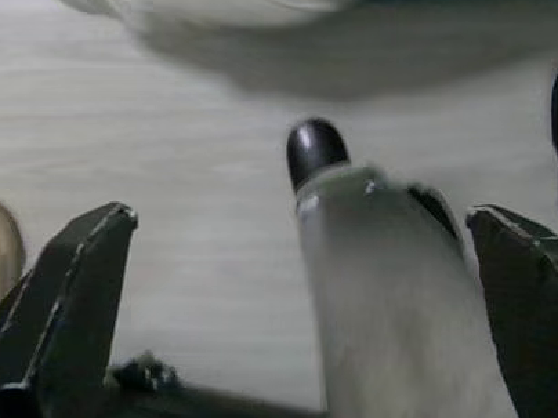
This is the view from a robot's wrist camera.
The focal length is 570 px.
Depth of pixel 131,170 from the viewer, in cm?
61.6 cm
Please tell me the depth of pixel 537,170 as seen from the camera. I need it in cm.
60.7 cm
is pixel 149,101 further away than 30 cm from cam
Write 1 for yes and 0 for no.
1
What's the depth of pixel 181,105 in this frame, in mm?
599 mm
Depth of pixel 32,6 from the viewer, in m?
0.574 m
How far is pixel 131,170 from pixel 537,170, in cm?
44.3 cm
